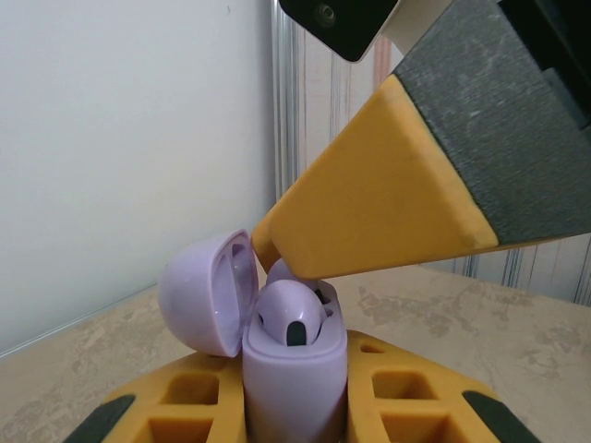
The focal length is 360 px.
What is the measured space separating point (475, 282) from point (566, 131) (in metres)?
0.687

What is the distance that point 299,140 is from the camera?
3.054ft

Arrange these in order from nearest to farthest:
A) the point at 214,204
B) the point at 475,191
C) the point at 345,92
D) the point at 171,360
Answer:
1. the point at 475,191
2. the point at 171,360
3. the point at 345,92
4. the point at 214,204

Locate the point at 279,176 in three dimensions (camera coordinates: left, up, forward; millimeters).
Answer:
(35, 120, 976)

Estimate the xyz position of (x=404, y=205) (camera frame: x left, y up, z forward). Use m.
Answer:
(-0.020, 0.003, 0.066)

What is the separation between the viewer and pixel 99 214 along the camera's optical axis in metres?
0.665

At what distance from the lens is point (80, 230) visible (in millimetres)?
644

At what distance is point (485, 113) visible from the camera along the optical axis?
0.219ft

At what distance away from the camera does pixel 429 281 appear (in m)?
0.682

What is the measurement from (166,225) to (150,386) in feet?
2.504

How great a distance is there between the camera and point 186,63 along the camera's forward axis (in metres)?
0.740

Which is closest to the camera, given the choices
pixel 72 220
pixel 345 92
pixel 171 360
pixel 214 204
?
pixel 171 360

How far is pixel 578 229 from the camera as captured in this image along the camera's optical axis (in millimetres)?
69

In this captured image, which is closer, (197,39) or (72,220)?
(72,220)

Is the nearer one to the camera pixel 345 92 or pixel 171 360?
pixel 171 360

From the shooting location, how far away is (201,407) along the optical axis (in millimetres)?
60

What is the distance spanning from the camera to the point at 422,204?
64 millimetres

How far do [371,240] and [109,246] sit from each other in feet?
2.376

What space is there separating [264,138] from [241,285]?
927 millimetres

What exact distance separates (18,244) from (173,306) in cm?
65.2

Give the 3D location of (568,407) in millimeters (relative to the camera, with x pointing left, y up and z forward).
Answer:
(-310, -209, 403)

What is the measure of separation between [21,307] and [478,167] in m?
0.731

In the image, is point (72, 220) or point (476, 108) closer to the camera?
point (476, 108)
